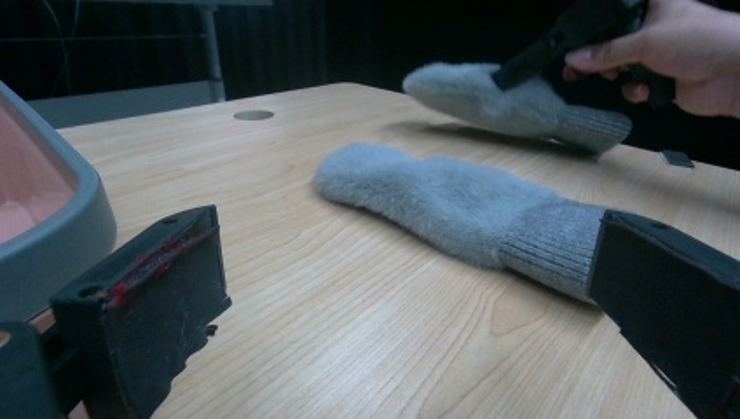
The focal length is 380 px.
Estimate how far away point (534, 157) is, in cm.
38.6
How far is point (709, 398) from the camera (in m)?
0.06
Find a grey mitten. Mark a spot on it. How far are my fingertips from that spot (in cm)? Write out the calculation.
Where the fingertips would meet: pixel (402, 234), depth: about 11.4 cm
Grey mitten: pixel (526, 110), depth: about 37.6 cm
Forward = object depth - fingertip depth = 37.6 - 11.4 = 26.2 cm
Right of the fingertips: about 14.6 cm
Down from the fingertips: about -10.6 cm
Distance = sqrt(forward^2 + right^2 + down^2) = sqrt(26.2^2 + 14.6^2 + (-10.6)^2) = 31.8 cm
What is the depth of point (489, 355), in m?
0.17
